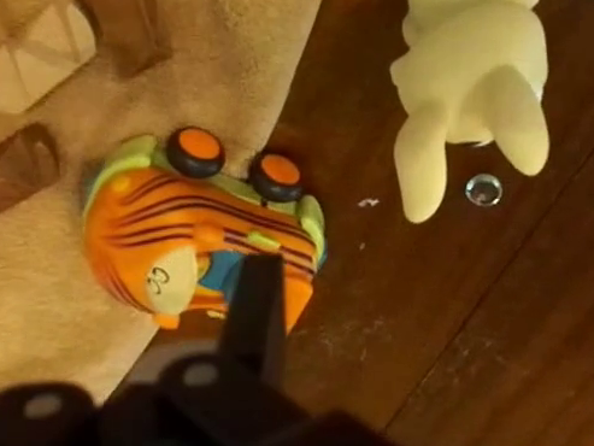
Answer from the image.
What distance separates the surface at (340, 194) from the camera?
[A] 46.1 cm
[B] 13.6 cm
[C] 25.0 cm
[D] 85.0 cm
[A]
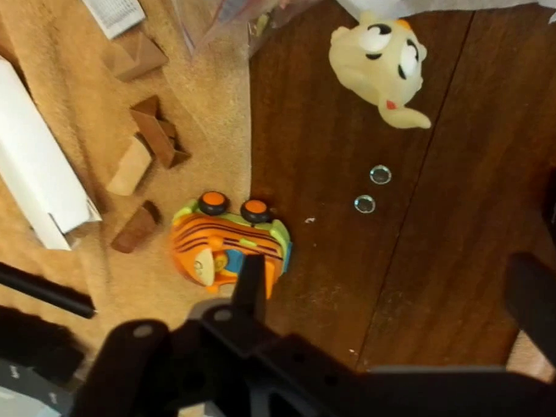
What distance separates the surface at (171, 74) from the camera?
[A] 37.8 cm
[B] 94.1 cm
[C] 148.5 cm
[D] 59.7 cm
[A]
